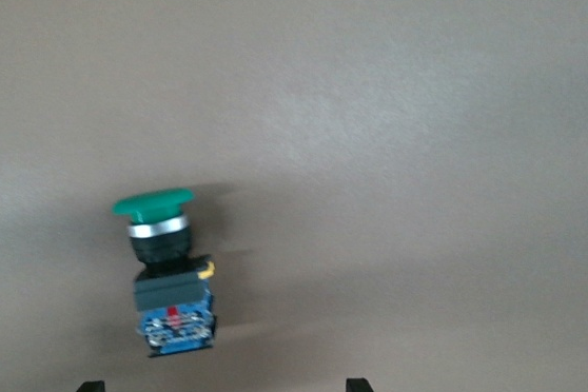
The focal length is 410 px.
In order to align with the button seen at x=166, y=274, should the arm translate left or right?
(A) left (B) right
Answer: A
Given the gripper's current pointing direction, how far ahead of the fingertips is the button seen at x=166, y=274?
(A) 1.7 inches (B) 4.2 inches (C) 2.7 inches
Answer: A
